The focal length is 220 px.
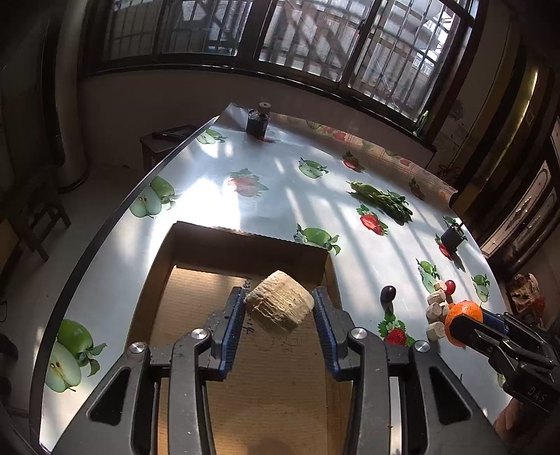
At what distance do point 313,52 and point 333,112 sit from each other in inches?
16.65

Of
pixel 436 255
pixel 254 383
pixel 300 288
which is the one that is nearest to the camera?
pixel 300 288

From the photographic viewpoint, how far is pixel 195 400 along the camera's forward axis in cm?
4.5

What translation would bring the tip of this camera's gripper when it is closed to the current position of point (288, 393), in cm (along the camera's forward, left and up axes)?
(4.3, -1.0, -12.4)

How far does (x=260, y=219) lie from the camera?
0.333 meters

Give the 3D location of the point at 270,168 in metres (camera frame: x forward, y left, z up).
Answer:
(0.443, 0.018, 0.143)

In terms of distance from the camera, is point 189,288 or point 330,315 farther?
point 189,288

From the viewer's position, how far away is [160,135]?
0.925 meters

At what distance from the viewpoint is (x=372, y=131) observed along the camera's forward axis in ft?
3.640

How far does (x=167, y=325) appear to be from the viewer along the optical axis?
189 mm

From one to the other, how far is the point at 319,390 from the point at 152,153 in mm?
1100

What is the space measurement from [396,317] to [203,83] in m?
1.348

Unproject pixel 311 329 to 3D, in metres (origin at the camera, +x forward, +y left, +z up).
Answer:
(0.232, -0.037, -0.109)

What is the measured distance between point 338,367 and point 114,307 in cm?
23.2

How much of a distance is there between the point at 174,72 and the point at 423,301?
4.930ft

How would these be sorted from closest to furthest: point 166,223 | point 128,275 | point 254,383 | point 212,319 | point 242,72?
point 212,319, point 254,383, point 128,275, point 166,223, point 242,72

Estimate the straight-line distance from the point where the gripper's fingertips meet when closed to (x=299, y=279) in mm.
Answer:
147

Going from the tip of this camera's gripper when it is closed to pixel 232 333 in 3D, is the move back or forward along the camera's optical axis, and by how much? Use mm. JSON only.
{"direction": "back", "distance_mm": 48}

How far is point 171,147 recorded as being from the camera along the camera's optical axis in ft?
2.898

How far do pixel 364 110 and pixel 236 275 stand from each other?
1.227 meters

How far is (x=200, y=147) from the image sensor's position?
0.414m

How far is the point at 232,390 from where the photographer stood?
16.4 cm

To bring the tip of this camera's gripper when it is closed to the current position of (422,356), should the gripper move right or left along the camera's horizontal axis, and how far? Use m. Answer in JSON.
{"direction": "right", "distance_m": 0.053}

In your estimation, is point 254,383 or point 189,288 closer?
point 254,383

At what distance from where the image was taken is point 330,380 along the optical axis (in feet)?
0.618

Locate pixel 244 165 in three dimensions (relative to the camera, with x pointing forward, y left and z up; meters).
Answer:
(0.428, 0.072, 0.147)
